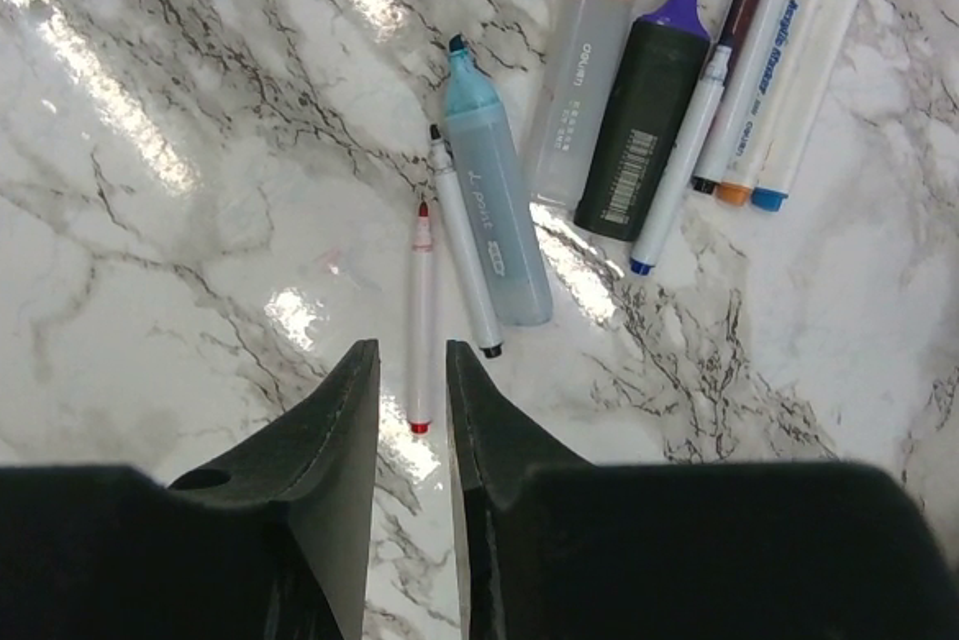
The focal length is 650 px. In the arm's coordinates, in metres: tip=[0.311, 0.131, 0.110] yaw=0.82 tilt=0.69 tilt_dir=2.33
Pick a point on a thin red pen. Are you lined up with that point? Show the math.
Thin red pen: pixel (423, 317)
Going straight down, the gripper lands at: (409, 278)
Offset right in the image: about 0.006 m
Offset up in the image: about -0.015 m
Image right, in the arm's axes = (cos(yaw), sin(yaw)) = (cos(0.82), sin(0.82)) = (0.682, 0.731)
Image up, in the arm's axes = (-sin(yaw), cos(yaw)) = (-0.731, 0.682)
Move = offset right * image right + offset up * image up = 0.006 * (0.682, 0.731) + (-0.015) * (-0.731, 0.682) = (0.015, -0.006) m
New position = tip + move = (0.311, 0.131) + (0.015, -0.006) = (0.326, 0.125) m
Length of the move = sqrt(0.015^2 + (-0.006)^2) = 0.016 m
Lined up (within 0.02 m)? 0.016 < 0.02, so yes
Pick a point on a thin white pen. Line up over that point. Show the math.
Thin white pen: pixel (463, 248)
Going straight down, the gripper lands at: (409, 278)
Offset right in the image: about 0.020 m
Offset up in the image: about 0.012 m
Image right, in the arm's axes = (cos(yaw), sin(yaw)) = (cos(0.82), sin(0.82)) = (0.682, 0.731)
Image up, in the arm's axes = (-sin(yaw), cos(yaw)) = (-0.731, 0.682)
Move = offset right * image right + offset up * image up = 0.020 * (0.682, 0.731) + 0.012 * (-0.731, 0.682) = (0.005, 0.023) m
New position = tip + move = (0.311, 0.131) + (0.005, 0.023) = (0.316, 0.154) m
Length of the move = sqrt(0.005^2 + 0.023^2) = 0.024 m
Lined up before moving (within 0.02 m)? 0.024 >= 0.02, so no
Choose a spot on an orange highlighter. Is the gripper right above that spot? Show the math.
Orange highlighter: pixel (582, 46)
Going straight down, the gripper lands at: (409, 278)
Offset right in the image: about 0.060 m
Offset up in the image: about 0.081 m
Image right, in the arm's axes = (cos(yaw), sin(yaw)) = (cos(0.82), sin(0.82)) = (0.682, 0.731)
Image up, in the arm's axes = (-sin(yaw), cos(yaw)) = (-0.731, 0.682)
Move = offset right * image right + offset up * image up = 0.060 * (0.682, 0.731) + 0.081 * (-0.731, 0.682) = (-0.018, 0.099) m
New position = tip + move = (0.311, 0.131) + (-0.018, 0.099) = (0.293, 0.230) m
Length of the move = sqrt((-0.018)^2 + 0.099^2) = 0.101 m
Lined up (within 0.02 m)? 0.101 >= 0.02, so no
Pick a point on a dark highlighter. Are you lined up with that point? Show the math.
Dark highlighter: pixel (641, 104)
Going straight down, the gripper lands at: (409, 278)
Offset right in the image: about 0.081 m
Offset up in the image: about 0.062 m
Image right, in the arm's axes = (cos(yaw), sin(yaw)) = (cos(0.82), sin(0.82)) = (0.682, 0.731)
Image up, in the arm's axes = (-sin(yaw), cos(yaw)) = (-0.731, 0.682)
Move = offset right * image right + offset up * image up = 0.081 * (0.682, 0.731) + 0.062 * (-0.731, 0.682) = (0.010, 0.101) m
New position = tip + move = (0.311, 0.131) + (0.010, 0.101) = (0.321, 0.232) m
Length of the move = sqrt(0.010^2 + 0.101^2) = 0.101 m
Lined up (within 0.02 m)? 0.101 >= 0.02, so no
